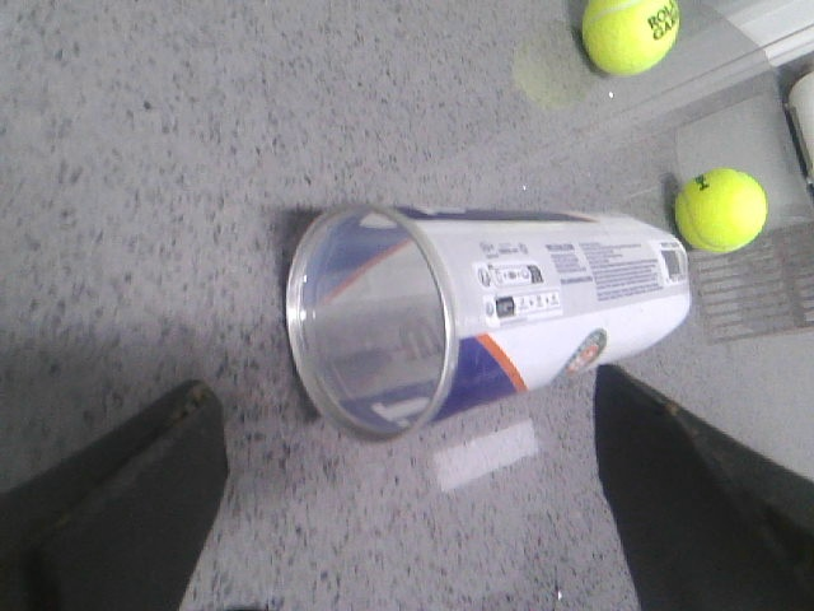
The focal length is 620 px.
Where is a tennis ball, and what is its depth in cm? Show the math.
Position in the image: (628, 35)
Edge pixels: (583, 37), (676, 37)
Span in pixels = 676 - 583 = 93 px
Actual span ≈ 6.2 cm
Depth = focal length × actual span / span in pixels = 620 × 6.2 / 93 = 41.3 cm
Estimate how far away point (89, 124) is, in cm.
18.8
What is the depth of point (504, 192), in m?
0.34
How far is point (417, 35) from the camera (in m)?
0.32
